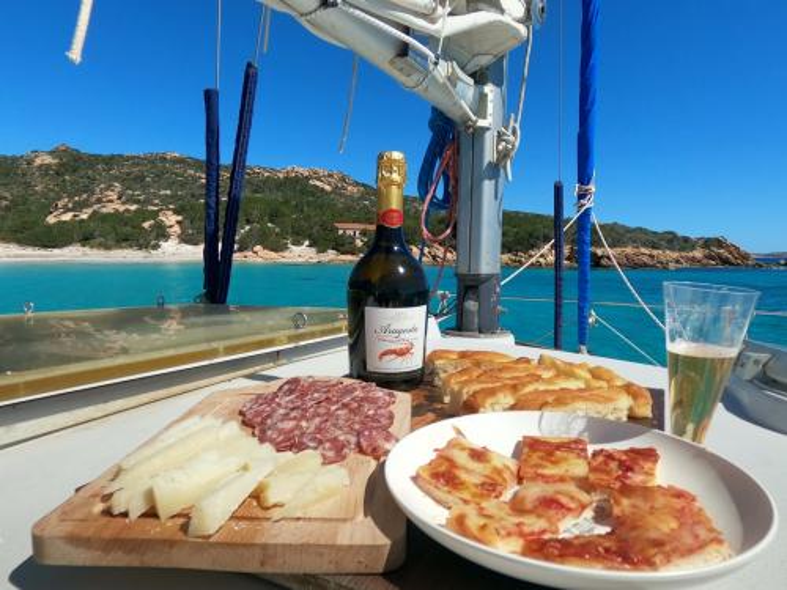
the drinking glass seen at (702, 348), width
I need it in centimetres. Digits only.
6.7
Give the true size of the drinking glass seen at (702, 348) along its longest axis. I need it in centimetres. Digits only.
14.9
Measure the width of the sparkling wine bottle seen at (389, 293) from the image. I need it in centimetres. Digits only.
9.7
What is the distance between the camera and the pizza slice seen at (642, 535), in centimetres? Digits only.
36.9
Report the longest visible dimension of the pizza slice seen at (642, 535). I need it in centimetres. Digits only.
12.6
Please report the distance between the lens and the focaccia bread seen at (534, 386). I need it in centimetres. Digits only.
66.0
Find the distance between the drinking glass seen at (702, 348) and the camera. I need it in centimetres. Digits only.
54.6
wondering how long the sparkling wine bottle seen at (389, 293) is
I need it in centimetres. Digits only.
28.7
